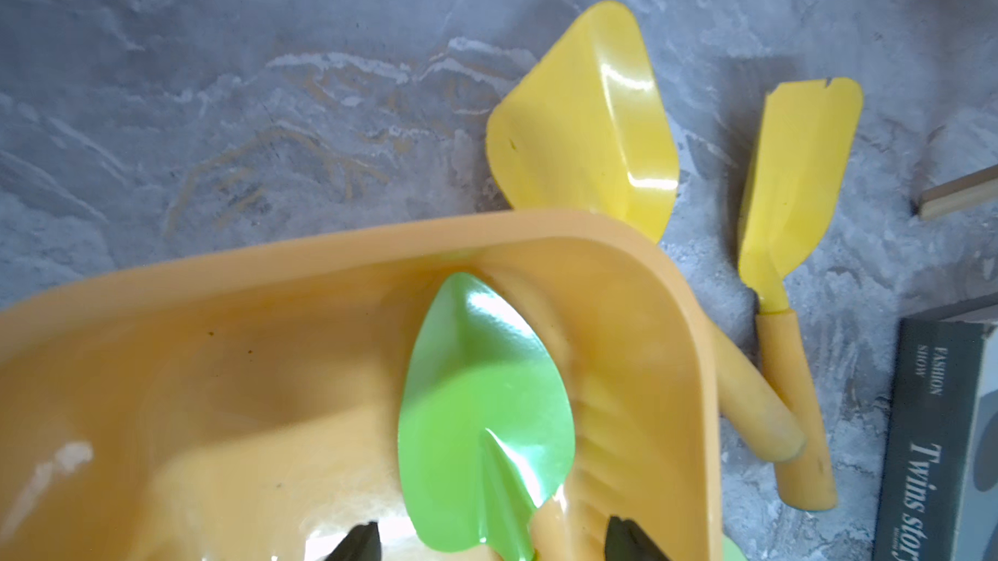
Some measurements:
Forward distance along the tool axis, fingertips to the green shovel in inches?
Roughly 1.5in.
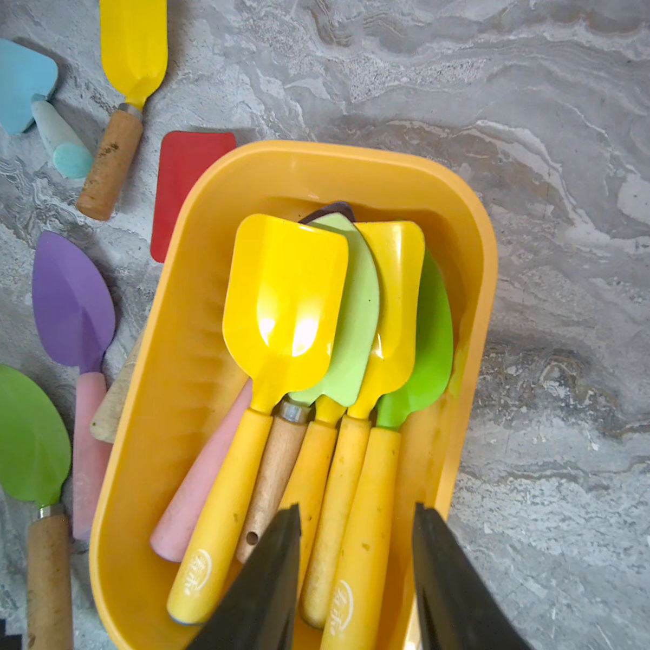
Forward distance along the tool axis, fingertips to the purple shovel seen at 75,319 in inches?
Roughly 7.5in.
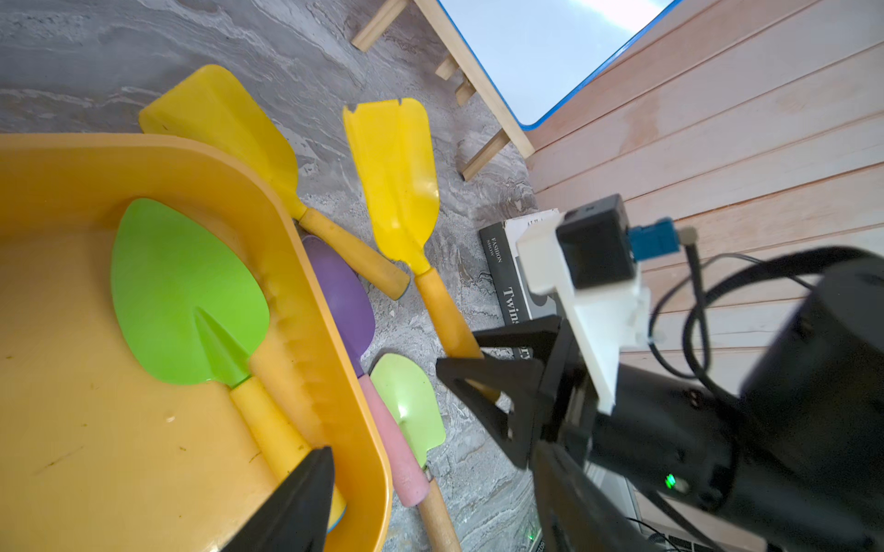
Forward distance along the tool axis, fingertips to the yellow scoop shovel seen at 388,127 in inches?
Roughly 5.2in.
